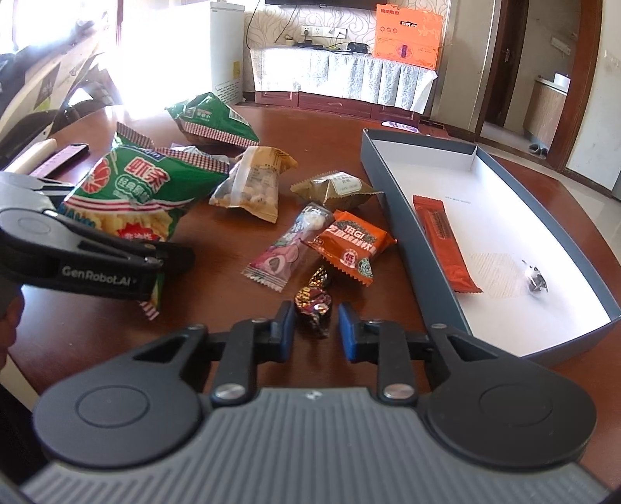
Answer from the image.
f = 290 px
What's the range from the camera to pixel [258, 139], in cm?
around 36.5 cm

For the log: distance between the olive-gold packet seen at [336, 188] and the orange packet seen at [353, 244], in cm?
around 6.8 cm

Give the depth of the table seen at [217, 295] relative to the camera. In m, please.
around 0.184 m

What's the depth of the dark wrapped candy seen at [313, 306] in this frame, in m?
around 0.168 m

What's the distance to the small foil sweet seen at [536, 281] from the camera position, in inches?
around 7.3 in

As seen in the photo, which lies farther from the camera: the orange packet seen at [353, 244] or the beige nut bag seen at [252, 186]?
the beige nut bag

